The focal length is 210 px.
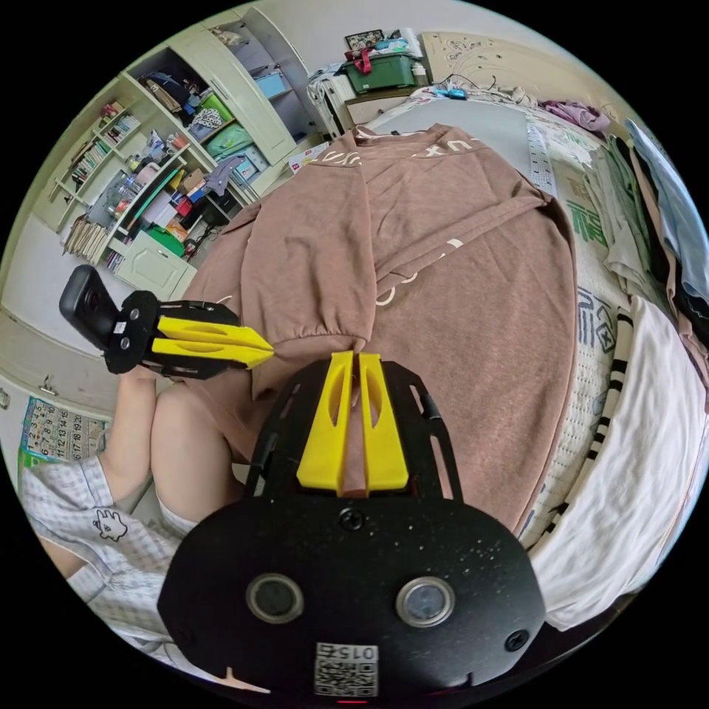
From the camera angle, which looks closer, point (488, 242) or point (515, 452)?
point (515, 452)

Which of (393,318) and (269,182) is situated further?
(269,182)

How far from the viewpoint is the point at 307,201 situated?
0.320 metres

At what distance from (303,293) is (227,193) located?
2.182 meters

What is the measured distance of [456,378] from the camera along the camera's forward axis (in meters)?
0.167

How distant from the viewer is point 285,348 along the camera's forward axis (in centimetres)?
20.1

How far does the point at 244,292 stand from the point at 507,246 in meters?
0.336

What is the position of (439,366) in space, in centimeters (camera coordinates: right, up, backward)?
(7.6, -0.7, -17.5)

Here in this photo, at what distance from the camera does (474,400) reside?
0.516 feet

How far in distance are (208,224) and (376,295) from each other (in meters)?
2.827

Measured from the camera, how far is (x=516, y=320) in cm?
16.4

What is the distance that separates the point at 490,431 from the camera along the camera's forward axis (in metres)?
0.146

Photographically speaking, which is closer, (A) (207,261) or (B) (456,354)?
(B) (456,354)

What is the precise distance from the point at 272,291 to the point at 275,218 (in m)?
0.207

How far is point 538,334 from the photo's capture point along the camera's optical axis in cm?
15.5

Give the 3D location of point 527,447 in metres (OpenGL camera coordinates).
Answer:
(0.150, -0.077, -0.132)

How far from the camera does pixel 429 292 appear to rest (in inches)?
7.84

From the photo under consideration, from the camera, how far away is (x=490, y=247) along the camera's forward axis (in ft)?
0.626

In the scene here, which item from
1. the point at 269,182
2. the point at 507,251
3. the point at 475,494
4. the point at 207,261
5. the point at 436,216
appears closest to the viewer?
the point at 475,494

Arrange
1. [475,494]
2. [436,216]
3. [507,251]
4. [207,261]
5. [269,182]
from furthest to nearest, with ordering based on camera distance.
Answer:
[269,182], [207,261], [436,216], [507,251], [475,494]

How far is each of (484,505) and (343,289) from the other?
0.803 ft

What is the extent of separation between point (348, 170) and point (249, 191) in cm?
203.1

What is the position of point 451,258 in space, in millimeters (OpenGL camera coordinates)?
(109, 112, -202)
